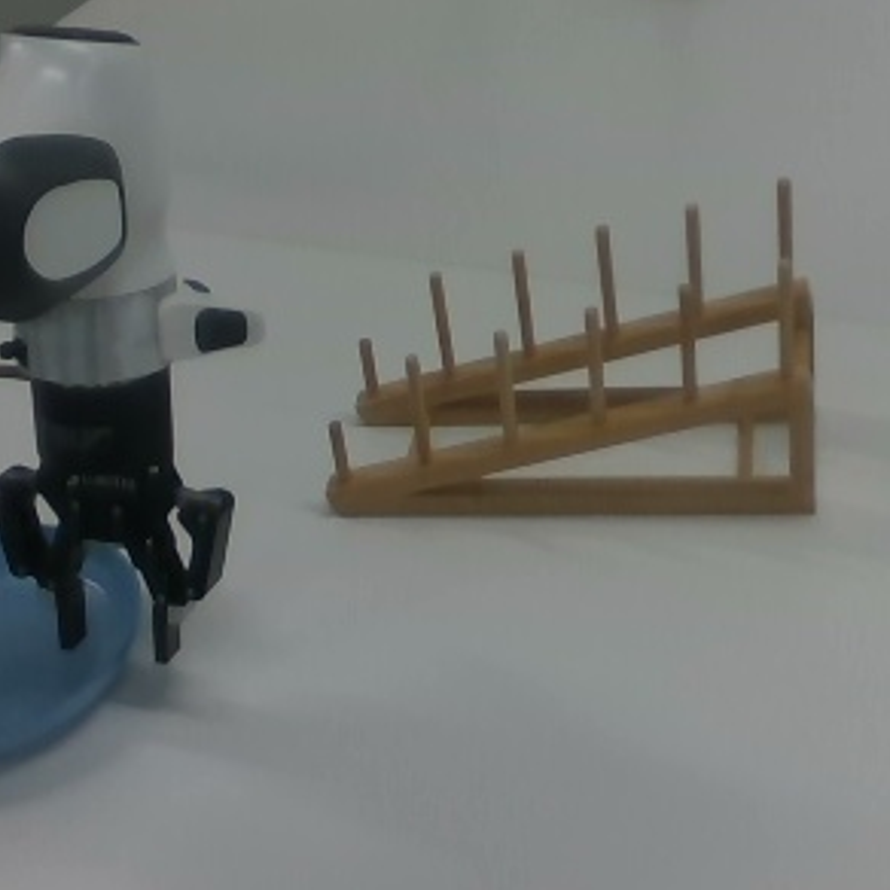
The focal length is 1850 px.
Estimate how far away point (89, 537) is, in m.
1.025
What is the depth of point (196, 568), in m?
1.009
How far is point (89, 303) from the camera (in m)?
0.942
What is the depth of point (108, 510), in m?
1.005
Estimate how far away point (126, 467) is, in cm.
98.3
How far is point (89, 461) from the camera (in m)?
0.978
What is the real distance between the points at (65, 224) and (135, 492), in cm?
19.1
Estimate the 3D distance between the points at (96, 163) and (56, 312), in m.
0.094
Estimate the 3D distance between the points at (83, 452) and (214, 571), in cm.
10.8
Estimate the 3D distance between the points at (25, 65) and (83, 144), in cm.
4.8
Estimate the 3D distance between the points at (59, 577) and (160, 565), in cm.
6.3
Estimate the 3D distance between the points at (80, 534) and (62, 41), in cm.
28.2
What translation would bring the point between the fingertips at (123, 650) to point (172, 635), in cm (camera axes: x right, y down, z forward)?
3.1, -1.2, -2.3
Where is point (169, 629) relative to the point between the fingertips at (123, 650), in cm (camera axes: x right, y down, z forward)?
2.9, -1.6, -2.3
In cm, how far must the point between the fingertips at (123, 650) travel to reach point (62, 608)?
4.3
